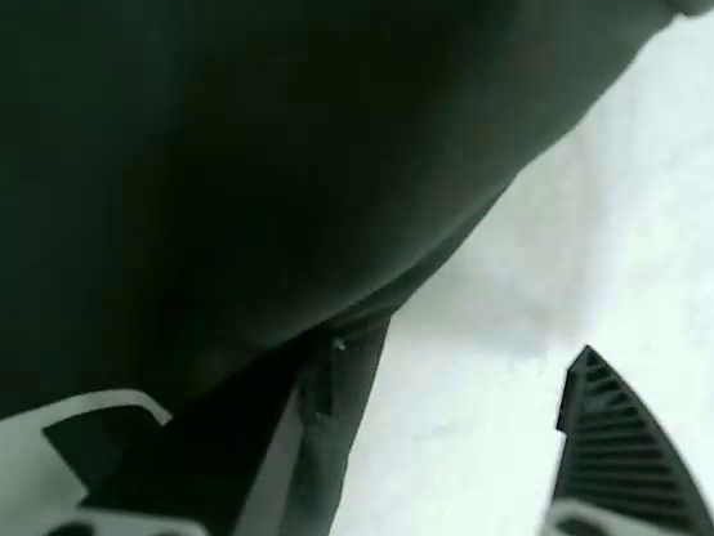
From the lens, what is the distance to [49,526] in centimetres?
7.2

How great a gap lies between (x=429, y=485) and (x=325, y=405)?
40mm

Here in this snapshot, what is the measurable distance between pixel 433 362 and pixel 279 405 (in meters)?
0.04

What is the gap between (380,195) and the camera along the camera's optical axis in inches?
4.35

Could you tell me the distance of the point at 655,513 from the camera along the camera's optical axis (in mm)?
80

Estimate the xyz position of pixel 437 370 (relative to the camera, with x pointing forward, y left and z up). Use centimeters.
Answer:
(13.5, -1.9, -2.4)

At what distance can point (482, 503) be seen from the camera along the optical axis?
0.15m

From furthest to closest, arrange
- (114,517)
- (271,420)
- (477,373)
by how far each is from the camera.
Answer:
(477,373), (271,420), (114,517)

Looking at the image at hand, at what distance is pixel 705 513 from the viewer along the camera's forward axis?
0.263ft

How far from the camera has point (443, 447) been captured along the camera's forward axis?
0.464ft

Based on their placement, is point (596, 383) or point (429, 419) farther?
point (429, 419)

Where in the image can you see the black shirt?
(196, 152)

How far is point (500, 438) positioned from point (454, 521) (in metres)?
0.03

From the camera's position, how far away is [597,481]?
8.6cm

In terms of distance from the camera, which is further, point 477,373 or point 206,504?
point 477,373

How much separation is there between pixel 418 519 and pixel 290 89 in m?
0.11

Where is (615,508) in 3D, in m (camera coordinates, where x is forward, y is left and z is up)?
(0.081, -0.036, -0.033)

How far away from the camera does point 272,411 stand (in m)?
0.10
